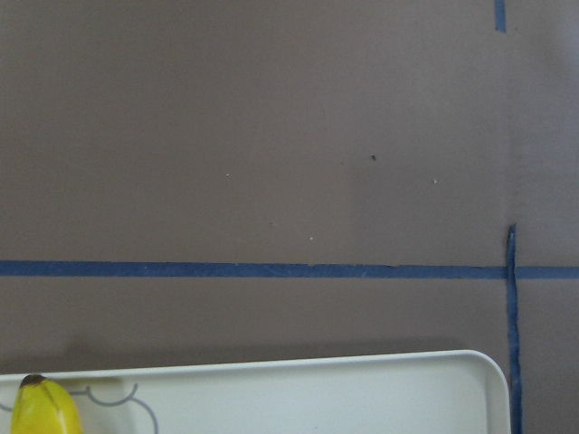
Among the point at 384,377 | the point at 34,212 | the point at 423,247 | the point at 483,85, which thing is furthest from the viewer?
the point at 483,85

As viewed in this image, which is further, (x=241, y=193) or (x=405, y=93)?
(x=405, y=93)

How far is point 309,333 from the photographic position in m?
0.301

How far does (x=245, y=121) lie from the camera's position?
12.23 inches

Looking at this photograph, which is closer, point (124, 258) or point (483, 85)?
point (124, 258)

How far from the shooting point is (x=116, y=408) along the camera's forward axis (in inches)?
10.60

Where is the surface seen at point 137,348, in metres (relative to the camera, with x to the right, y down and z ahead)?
(-0.100, 0.085, 0.278)

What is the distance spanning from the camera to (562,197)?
1.168ft

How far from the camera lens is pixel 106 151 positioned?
0.289 m

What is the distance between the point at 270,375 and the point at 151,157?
0.566 ft

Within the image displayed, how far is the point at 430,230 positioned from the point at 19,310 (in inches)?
11.53

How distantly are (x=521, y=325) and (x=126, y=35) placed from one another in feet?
1.222

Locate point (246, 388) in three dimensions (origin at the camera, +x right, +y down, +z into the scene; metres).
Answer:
(-0.030, 0.115, 0.286)

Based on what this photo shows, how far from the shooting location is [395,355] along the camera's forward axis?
0.303 meters

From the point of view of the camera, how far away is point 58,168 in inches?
11.11

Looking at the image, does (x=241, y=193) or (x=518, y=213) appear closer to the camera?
(x=241, y=193)

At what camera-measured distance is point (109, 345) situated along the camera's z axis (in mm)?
275

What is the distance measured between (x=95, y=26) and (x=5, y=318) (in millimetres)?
207

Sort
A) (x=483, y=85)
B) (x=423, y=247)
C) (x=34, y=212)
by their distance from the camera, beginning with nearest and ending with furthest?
(x=34, y=212) < (x=423, y=247) < (x=483, y=85)

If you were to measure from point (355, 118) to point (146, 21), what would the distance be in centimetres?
17.1

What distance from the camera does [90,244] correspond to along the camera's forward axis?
0.280m

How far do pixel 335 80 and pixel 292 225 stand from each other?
0.120m

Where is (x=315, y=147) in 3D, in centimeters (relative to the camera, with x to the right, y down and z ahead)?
(1.9, -5.4, 31.9)
